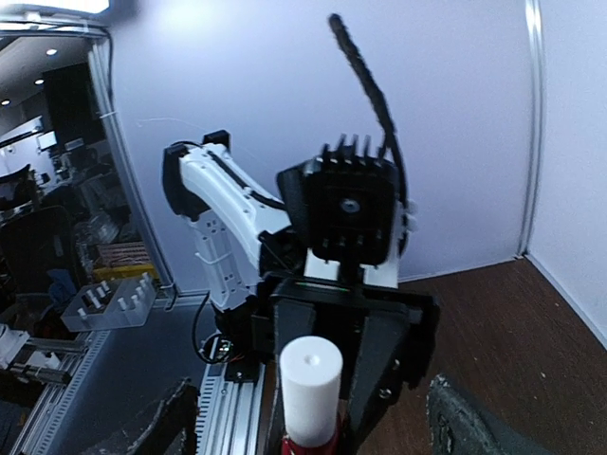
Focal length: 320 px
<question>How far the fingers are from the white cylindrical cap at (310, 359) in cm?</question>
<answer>roughly 3.0 centimetres</answer>
